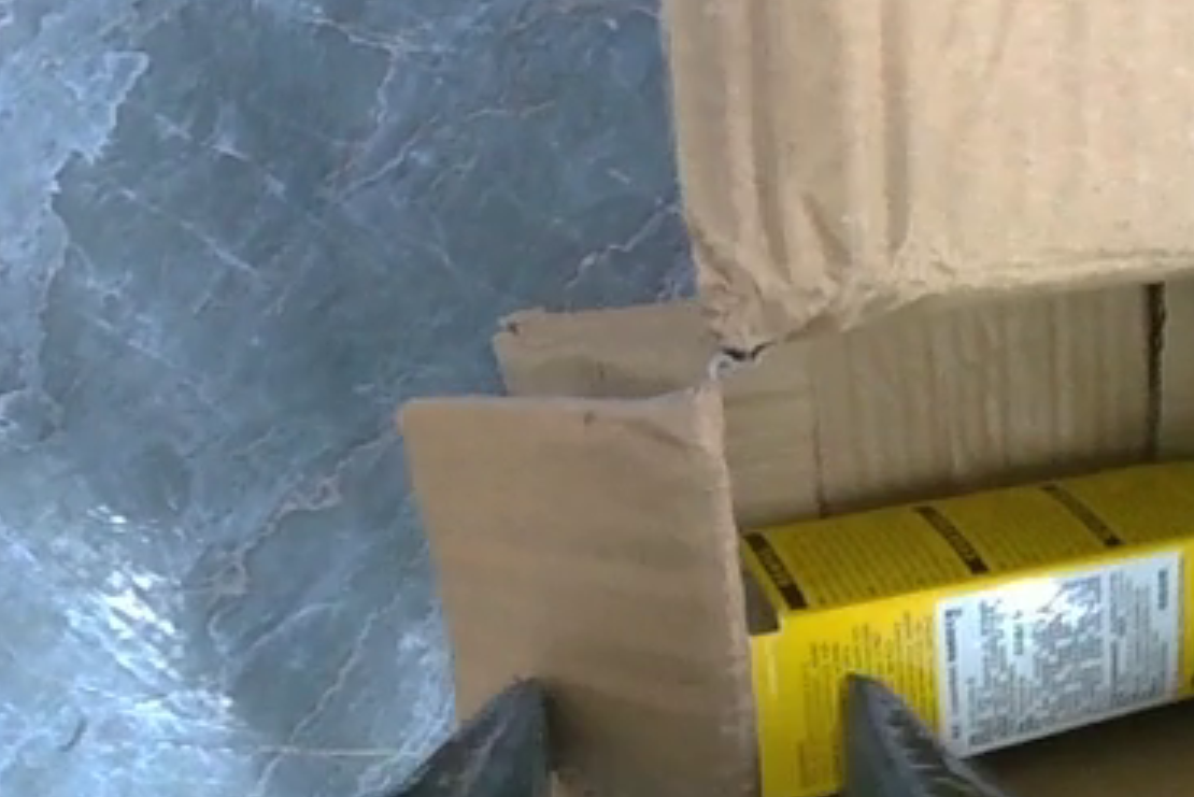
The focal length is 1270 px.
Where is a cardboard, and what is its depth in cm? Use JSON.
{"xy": [1069, 24], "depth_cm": 11.8}
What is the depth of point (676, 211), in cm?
24.7
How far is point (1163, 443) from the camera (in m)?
0.287
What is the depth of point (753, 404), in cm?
25.7
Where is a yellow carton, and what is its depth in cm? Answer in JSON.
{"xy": [1027, 611], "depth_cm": 24.5}
